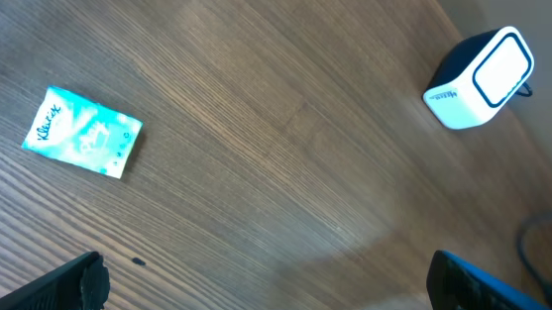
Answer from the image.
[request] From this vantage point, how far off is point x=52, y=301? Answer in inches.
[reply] 2.8 in.
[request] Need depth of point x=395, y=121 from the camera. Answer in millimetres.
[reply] 449 mm.
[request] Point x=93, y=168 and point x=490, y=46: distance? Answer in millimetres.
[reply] 482 mm.
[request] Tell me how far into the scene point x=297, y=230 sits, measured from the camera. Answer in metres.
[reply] 0.376 m.
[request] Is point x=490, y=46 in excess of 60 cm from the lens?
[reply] Nope.
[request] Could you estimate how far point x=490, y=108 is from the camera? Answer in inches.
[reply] 17.5 in.
